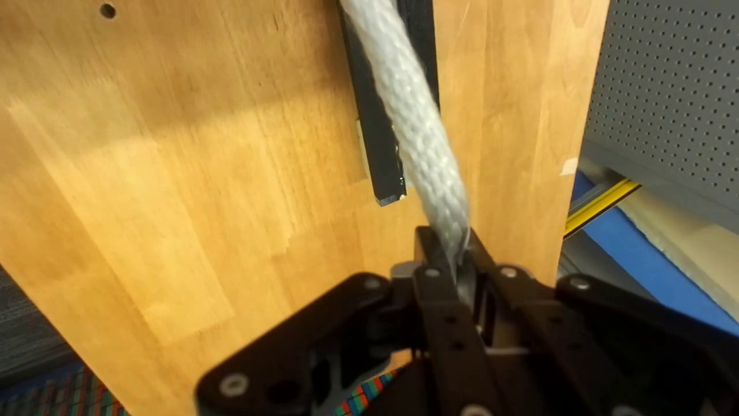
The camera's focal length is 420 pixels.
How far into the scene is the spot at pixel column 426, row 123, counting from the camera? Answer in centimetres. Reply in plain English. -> The range from the camera to the spot at pixel column 426, row 123 is 14.1 cm.
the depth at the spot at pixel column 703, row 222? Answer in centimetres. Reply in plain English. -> The spot at pixel column 703, row 222 appears at a camera distance of 107.2 cm.
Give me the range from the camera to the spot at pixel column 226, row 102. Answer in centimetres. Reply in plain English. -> The z-distance from the camera to the spot at pixel column 226, row 102 is 34.2 cm.
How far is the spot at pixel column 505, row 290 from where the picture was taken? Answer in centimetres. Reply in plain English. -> The distance from the camera to the spot at pixel column 505, row 290 is 11.8 cm.
